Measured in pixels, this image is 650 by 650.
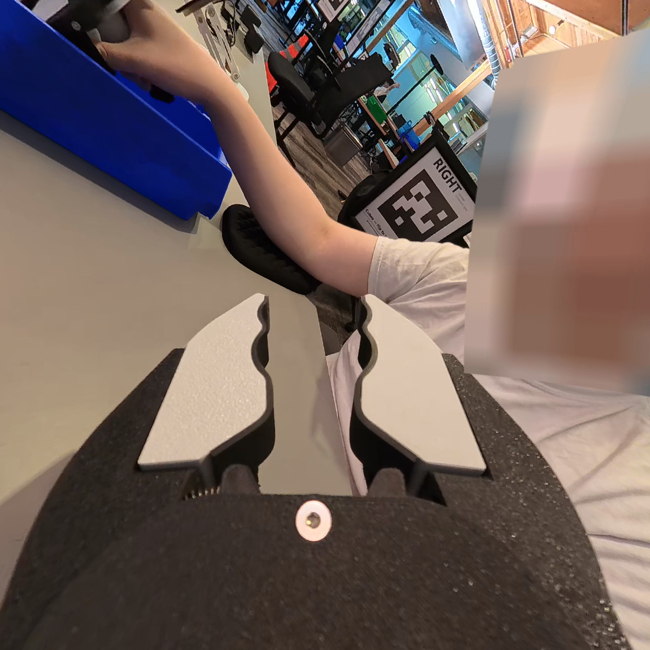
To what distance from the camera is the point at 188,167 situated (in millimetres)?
312

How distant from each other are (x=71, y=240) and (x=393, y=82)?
575.2 centimetres

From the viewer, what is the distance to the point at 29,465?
17.5 centimetres

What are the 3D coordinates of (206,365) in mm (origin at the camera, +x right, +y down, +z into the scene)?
(-35, 11, 85)

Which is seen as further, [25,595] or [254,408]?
[254,408]

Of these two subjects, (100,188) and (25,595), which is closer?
(25,595)

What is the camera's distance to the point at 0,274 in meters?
0.204

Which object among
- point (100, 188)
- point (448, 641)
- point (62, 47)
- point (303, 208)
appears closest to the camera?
point (448, 641)

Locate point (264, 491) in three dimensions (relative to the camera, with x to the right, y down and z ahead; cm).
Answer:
(-5.9, 15.7, 28.5)

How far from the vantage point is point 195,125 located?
0.442 metres

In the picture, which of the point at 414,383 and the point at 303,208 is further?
the point at 303,208

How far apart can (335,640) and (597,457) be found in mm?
366

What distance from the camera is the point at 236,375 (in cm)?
8.3

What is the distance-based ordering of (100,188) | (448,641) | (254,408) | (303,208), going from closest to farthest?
1. (448,641)
2. (254,408)
3. (100,188)
4. (303,208)

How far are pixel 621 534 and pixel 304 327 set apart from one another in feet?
1.262

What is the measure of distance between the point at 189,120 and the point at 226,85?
6.80 inches

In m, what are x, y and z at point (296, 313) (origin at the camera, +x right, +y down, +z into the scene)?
(-0.047, -0.020, 0.462)

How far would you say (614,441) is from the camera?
0.296m

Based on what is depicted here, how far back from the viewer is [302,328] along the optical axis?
45.5 centimetres

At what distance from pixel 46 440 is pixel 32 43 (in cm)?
30.5

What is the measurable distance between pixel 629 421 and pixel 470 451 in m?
0.362

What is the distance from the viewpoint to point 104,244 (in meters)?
0.275

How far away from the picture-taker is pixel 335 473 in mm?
364
